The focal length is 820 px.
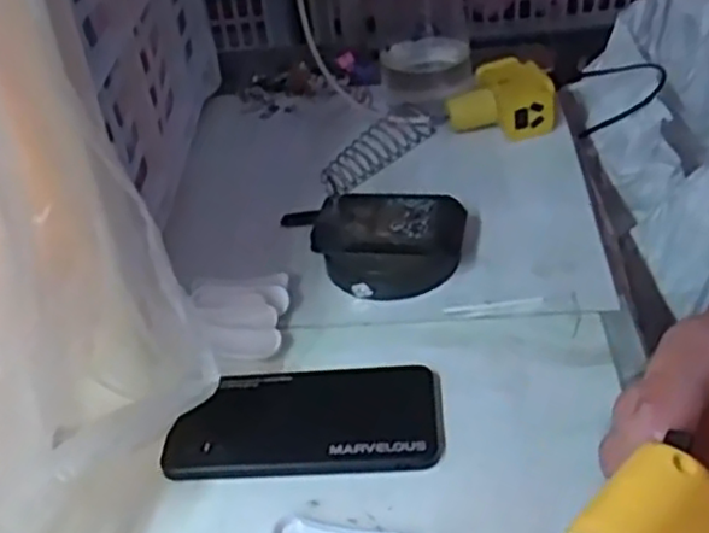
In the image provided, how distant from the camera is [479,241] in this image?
618 millimetres

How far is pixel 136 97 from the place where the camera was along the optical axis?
610mm

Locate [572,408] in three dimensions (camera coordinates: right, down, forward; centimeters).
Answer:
(12.8, 8.3, 48.5)

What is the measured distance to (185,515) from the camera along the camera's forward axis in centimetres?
45.0

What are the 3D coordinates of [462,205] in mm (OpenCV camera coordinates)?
(84, -47, 638)

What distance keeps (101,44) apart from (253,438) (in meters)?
0.29

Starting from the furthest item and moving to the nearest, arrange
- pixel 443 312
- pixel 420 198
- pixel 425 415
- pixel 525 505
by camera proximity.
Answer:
pixel 420 198, pixel 443 312, pixel 425 415, pixel 525 505

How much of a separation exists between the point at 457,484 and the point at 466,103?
401 millimetres

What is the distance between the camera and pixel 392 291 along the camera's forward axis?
581 mm

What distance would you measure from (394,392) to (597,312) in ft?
0.49

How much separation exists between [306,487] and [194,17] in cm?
56.3

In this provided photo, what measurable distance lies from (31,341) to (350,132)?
1.438 ft

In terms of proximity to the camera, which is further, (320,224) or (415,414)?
(320,224)

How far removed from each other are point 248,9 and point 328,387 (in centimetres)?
127.4

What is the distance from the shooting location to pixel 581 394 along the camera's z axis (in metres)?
0.49

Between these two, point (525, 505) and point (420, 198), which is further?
point (420, 198)

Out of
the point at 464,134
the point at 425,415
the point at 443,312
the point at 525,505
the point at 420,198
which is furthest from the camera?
the point at 464,134

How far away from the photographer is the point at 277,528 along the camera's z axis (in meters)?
0.42

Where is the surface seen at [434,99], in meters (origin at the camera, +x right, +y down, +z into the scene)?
(0.077, -0.161, 0.791)

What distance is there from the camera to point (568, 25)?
164.4 centimetres

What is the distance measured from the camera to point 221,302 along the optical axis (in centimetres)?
57.7

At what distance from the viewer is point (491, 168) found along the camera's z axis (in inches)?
27.16
